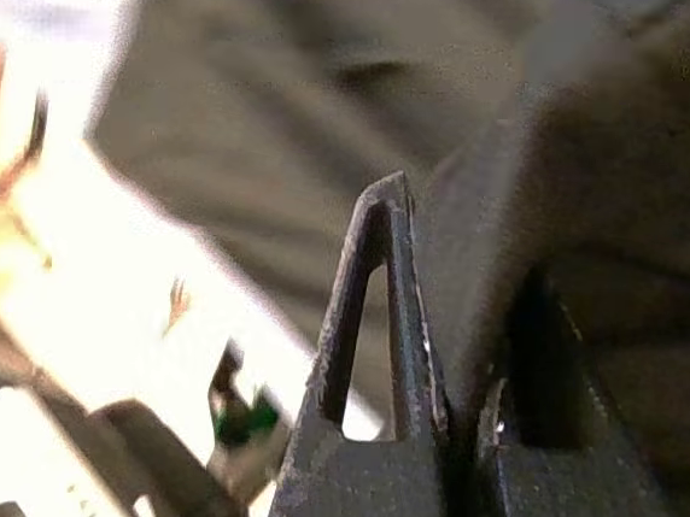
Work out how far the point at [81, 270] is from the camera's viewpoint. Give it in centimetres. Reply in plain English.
The point at [81, 270] sits 192.5 cm from the camera.
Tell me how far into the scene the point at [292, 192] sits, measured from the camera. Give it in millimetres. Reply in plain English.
The point at [292, 192] lies at roughly 320 mm from the camera.
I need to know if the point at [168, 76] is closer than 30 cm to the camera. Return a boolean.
False
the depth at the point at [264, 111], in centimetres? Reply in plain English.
Measured from the camera, the point at [264, 111] is 32.1 cm away.
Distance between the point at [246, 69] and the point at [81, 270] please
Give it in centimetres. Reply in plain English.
The estimated distance from the point at [81, 270] to the point at [246, 69] is 171.4 cm.
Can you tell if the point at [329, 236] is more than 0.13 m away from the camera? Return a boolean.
True
